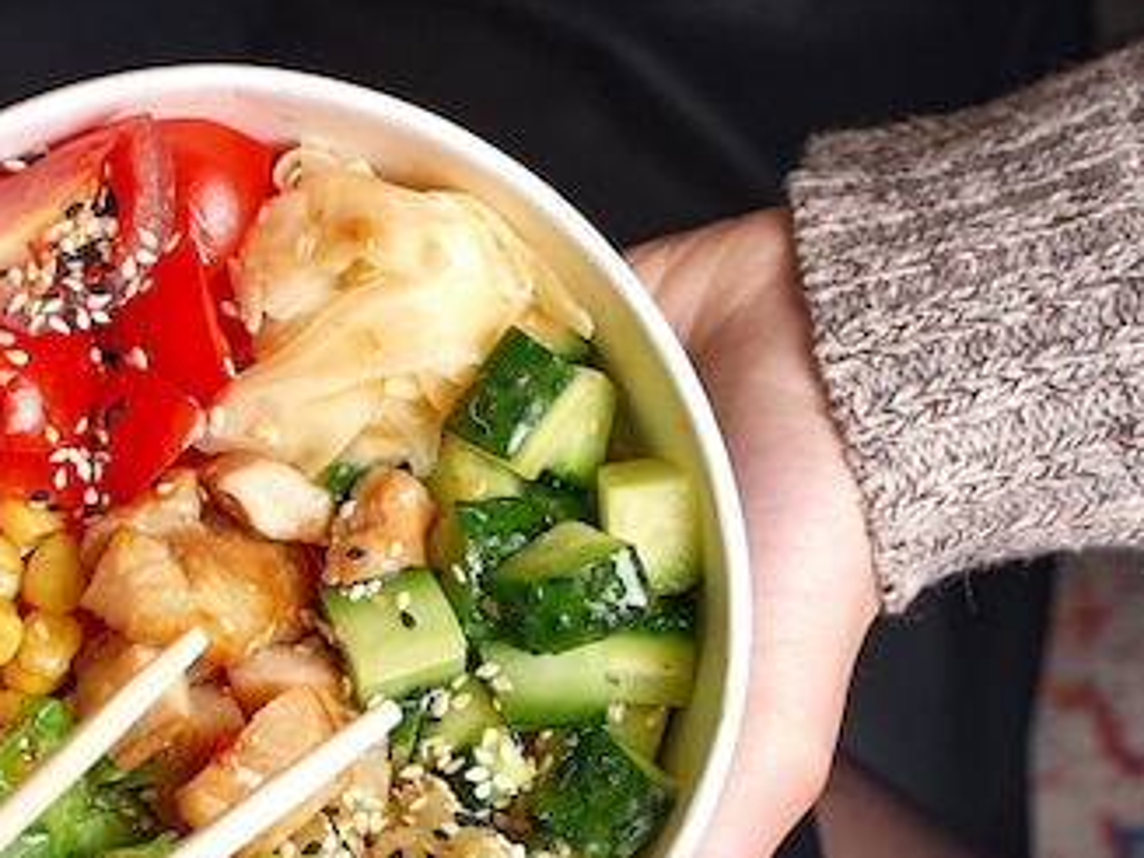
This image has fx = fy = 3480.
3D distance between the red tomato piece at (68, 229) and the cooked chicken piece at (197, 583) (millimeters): 55
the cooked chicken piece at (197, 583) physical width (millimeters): 21
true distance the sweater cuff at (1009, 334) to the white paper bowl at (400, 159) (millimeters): 106
